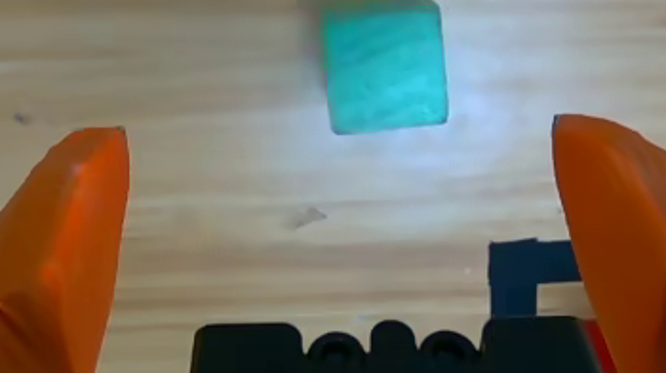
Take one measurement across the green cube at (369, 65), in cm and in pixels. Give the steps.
Real size ≈ 3.9 cm
Edges: (326, 69), (444, 59)
Size in the image = √((444 - 326)² + (69 - 59)²) = 118 px
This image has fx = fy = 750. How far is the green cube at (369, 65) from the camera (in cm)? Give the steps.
Distance from the camera = focal length · real size / size in the image = 750 · 3.9 / 118 = 24.8 cm
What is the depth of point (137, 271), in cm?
32.1
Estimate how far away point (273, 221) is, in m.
0.312
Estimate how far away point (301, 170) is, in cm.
30.5
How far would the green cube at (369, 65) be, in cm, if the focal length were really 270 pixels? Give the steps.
Distance from the camera = focal length · real size / size in the image = 270 · 3.9 / 118 = 8.9 cm
